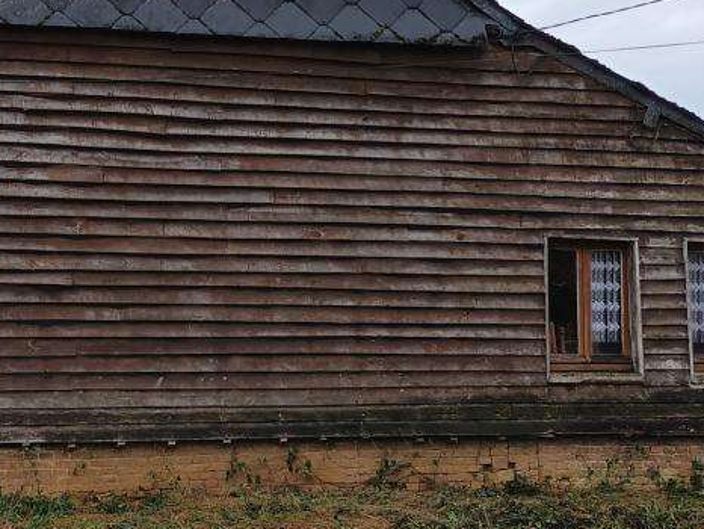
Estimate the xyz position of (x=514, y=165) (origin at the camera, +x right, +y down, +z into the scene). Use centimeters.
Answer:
(139, -86, 1083)

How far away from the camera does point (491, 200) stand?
35.2 feet

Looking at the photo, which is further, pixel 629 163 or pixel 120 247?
pixel 629 163

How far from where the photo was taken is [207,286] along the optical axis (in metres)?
9.71

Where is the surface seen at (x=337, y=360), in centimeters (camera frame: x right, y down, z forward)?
(-13, 78, 1015)

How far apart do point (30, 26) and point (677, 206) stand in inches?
234

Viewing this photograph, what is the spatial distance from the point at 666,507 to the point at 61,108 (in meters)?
5.83

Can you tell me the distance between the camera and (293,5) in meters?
10.0

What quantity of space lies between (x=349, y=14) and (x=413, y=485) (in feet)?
12.9

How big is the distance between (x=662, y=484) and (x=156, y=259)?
489cm

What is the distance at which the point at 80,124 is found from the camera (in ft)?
30.8

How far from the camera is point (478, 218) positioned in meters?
10.7

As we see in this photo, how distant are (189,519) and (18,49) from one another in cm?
379

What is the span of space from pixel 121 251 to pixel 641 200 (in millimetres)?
4710

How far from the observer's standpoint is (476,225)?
35.0 feet

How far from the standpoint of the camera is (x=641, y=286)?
11233 mm

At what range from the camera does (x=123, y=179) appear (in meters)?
9.49

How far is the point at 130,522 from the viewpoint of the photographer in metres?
8.70

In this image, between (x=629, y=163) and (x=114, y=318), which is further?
(x=629, y=163)

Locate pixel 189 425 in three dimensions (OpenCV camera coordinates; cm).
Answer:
(-127, 126, 959)
